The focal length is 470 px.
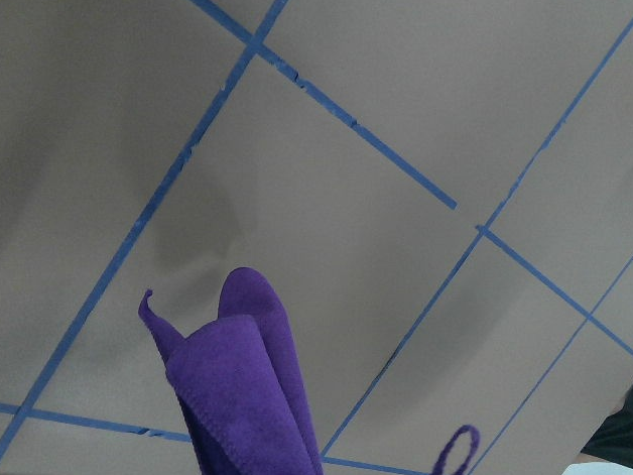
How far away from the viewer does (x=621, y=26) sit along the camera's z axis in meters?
0.597

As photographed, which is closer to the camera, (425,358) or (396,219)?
(396,219)

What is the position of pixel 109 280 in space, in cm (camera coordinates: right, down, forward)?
(-18.6, 3.9, 42.1)

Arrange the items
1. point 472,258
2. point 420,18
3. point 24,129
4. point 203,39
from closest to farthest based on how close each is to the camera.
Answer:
point 24,129 < point 203,39 < point 420,18 < point 472,258

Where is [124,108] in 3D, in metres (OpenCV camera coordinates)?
(-0.152, -0.102, 0.370)

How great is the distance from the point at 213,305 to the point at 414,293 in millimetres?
273

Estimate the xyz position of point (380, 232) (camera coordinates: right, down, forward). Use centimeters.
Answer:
(7.5, -0.6, 54.8)

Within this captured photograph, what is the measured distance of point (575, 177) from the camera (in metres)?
0.679

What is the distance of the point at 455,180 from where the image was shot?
0.570 metres

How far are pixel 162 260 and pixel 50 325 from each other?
0.110 metres

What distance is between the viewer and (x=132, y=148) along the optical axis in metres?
0.385

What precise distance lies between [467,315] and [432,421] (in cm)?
20.3

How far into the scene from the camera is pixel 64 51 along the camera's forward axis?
1.106 ft

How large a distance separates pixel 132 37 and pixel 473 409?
2.499ft

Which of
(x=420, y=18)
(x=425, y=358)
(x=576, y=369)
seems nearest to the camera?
(x=420, y=18)

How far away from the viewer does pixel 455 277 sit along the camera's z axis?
64.4cm

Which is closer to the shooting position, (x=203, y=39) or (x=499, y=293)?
(x=203, y=39)

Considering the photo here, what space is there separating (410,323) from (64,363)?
418 mm

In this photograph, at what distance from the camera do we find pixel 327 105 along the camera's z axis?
17.73 inches

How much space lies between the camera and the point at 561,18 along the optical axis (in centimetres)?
54.4

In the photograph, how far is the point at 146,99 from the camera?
375mm

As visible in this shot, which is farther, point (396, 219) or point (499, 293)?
point (499, 293)

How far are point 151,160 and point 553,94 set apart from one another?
491 mm
